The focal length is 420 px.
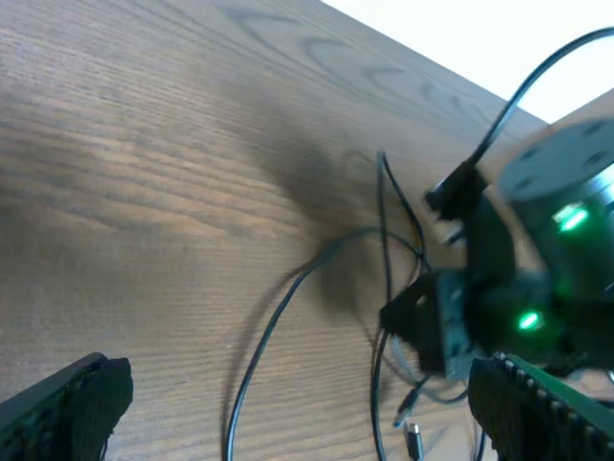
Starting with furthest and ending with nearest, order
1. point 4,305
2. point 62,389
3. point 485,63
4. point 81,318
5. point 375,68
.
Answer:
1. point 485,63
2. point 375,68
3. point 81,318
4. point 4,305
5. point 62,389

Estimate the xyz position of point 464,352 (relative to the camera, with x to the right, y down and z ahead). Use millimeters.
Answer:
(94, 73, 248)

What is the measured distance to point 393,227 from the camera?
0.459m

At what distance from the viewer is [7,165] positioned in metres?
0.245

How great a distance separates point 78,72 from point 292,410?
289 mm

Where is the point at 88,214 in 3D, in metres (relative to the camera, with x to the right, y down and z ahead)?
(-0.140, -0.010, 0.263)

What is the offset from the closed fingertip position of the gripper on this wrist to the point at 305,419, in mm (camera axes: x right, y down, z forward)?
(0, 104, 207)

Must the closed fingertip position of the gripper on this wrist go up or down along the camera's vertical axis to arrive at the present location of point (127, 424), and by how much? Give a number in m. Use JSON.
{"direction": "down", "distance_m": 0.076}

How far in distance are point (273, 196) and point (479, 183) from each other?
16.9 cm

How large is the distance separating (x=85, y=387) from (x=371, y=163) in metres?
0.430

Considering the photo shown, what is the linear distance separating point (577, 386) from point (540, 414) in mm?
639

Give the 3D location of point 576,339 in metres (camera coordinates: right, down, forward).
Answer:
(0.134, 0.054, 0.206)

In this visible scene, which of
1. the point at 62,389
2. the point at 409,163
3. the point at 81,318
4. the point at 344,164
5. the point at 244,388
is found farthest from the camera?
the point at 409,163

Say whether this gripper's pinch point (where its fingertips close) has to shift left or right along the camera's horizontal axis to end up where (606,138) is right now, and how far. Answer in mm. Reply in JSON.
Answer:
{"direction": "right", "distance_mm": 126}

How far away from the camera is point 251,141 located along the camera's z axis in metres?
0.376

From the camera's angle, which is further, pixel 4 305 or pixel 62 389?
pixel 4 305

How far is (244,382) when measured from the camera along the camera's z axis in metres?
0.283

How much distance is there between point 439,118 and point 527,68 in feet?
0.995

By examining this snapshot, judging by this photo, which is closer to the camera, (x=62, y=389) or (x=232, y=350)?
(x=62, y=389)

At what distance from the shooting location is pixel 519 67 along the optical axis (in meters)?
0.790

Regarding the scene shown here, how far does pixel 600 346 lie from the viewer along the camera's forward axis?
0.643ft

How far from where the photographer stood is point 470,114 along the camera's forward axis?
0.724 m

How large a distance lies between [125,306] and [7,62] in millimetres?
179

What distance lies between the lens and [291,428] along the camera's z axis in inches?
11.53

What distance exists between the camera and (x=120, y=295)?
0.843 ft

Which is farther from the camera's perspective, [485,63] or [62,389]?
[485,63]

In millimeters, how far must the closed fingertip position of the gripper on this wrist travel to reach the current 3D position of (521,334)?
178
